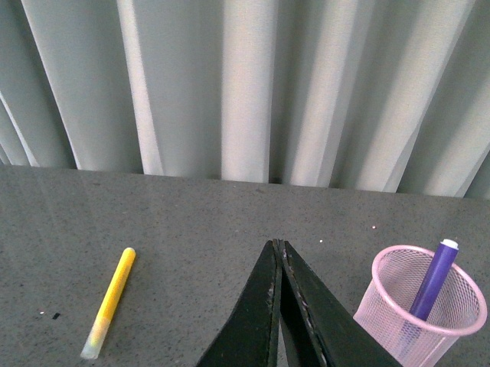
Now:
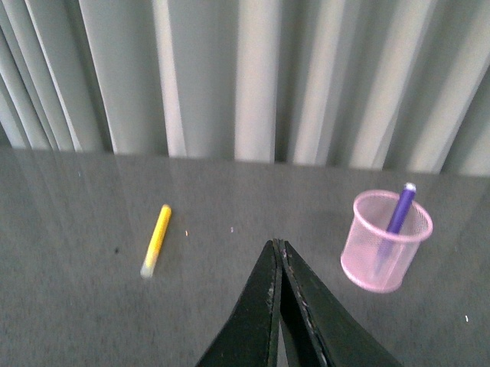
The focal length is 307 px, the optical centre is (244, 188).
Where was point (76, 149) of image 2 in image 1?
[32, 165]
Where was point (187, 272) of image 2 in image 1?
[145, 351]
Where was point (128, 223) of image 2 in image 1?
[78, 271]
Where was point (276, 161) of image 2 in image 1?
[271, 183]
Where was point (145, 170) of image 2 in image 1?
[111, 193]
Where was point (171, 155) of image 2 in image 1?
[145, 174]
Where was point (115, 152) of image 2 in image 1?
[79, 170]
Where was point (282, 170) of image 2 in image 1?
[278, 195]
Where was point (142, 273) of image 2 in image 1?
[84, 354]
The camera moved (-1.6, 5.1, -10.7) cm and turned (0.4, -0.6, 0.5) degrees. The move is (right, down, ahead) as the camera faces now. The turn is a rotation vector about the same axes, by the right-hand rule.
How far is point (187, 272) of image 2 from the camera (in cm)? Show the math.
Same point in image 1: (145, 351)
Lens distortion: small
Without the rotation = (145, 351) rotated by (-0.4, 0.6, -0.5) degrees = (150, 354)
Disparity in y = 354 − 272 = 82 px
Pixels from centre = 354 − 188 = 166 px
Depth = (focal length × move down − pixels from centre × move ahead) / disparity = (307 × 5.1 − 166 × (-10.7)) / 82 = (1565.7 − (-1776.2)) / 82 = 3341.9 / 82 = 40.8 cm
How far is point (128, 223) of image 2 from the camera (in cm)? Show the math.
Same point in image 1: (78, 271)
Lens distortion: small
Without the rotation = (78, 271) rotated by (-0.4, 0.6, -0.5) degrees = (83, 274)
Disparity in y = 274 − 223 = 51 px
Pixels from centre = 274 − 188 = 86 px
Depth = (focal length × move down − pixels from centre × move ahead) / disparity = (307 × 5.1 − 86 × (-10.7)) / 51 = (1565.7 − (-920.2)) / 51 = 2485.9 / 51 = 48.7 cm
